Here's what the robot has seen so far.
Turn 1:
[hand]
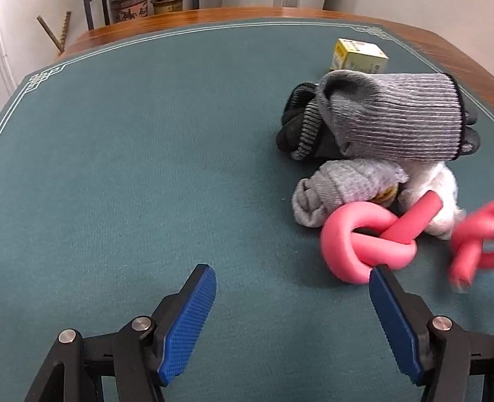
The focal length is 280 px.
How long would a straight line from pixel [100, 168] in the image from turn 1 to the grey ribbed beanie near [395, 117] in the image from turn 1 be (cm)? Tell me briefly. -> Around 22.2 centimeters.
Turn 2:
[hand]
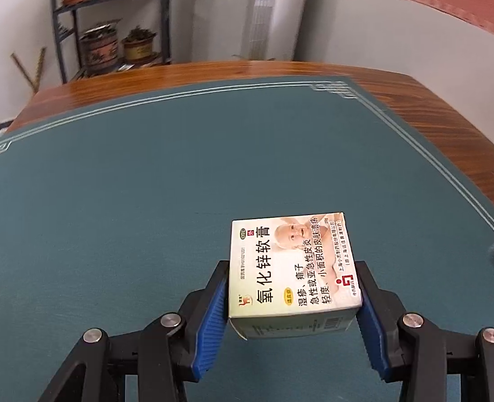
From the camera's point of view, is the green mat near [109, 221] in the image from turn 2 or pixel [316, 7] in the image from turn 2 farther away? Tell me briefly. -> Pixel [316, 7] in the image from turn 2, I'd say.
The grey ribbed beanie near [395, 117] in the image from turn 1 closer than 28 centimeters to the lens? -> Yep.
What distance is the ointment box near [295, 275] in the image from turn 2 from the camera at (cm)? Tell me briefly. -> Around 10.1 centimeters.
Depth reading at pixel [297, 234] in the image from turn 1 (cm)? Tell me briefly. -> It's roughly 17.0 centimeters from the lens.
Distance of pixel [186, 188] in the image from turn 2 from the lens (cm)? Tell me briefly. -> That's 27.4 centimeters.
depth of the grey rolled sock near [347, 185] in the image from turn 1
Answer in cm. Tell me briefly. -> About 14.7 centimeters from the camera.
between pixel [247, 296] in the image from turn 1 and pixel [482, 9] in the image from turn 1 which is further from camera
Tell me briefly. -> Pixel [482, 9] in the image from turn 1.
